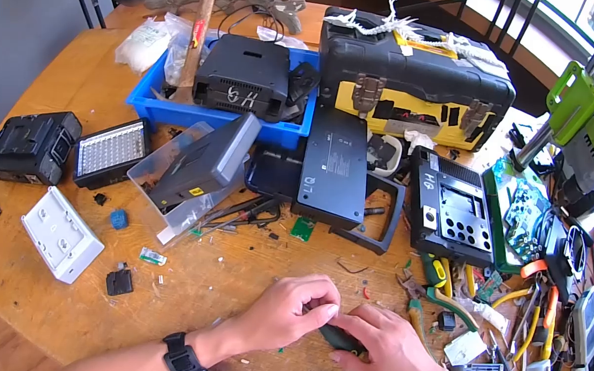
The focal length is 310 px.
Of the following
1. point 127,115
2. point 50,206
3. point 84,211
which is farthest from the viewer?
point 127,115

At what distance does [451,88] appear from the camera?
0.436 m

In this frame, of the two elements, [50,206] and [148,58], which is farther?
[148,58]

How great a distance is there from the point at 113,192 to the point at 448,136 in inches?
23.84

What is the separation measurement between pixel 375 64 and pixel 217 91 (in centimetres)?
23.5

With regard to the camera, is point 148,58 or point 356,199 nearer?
point 356,199

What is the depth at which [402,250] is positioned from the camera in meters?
0.445

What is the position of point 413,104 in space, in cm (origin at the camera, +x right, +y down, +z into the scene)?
(19.8, -13.3, 47.1)

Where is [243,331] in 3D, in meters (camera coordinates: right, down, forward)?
(-0.057, 0.165, 0.313)

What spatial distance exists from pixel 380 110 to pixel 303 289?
1.040 feet

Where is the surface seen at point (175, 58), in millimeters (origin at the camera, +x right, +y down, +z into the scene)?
(-214, -230, 485)

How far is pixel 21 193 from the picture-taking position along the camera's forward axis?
0.427m

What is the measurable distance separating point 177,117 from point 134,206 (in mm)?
178

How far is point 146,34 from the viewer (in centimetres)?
59.4

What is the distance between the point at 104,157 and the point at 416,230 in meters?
0.498

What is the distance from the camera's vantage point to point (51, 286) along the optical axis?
342 mm

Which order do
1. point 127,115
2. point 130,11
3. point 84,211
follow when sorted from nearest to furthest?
1. point 84,211
2. point 127,115
3. point 130,11

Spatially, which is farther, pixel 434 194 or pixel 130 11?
pixel 130 11

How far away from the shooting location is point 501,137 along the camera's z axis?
0.602 meters

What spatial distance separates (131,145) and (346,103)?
36.2 centimetres

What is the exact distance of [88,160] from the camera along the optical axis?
0.420m

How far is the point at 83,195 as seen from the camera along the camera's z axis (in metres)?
0.425

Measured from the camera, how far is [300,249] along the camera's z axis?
430 mm
